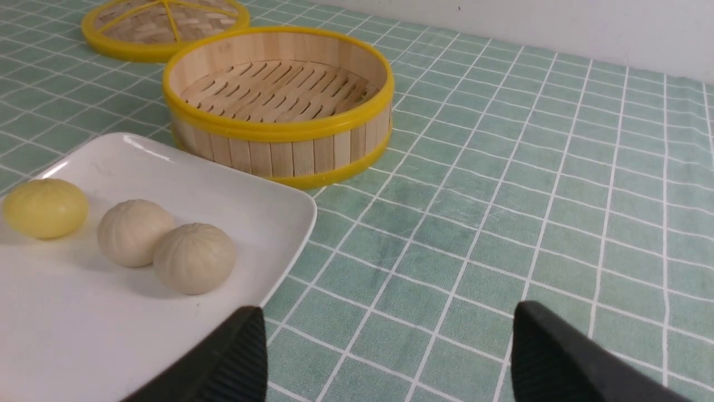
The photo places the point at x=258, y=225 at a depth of 0.411 m.
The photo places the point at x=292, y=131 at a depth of 0.424 m.
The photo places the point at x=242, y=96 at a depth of 0.541 m.
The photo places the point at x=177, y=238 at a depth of 0.340 m.
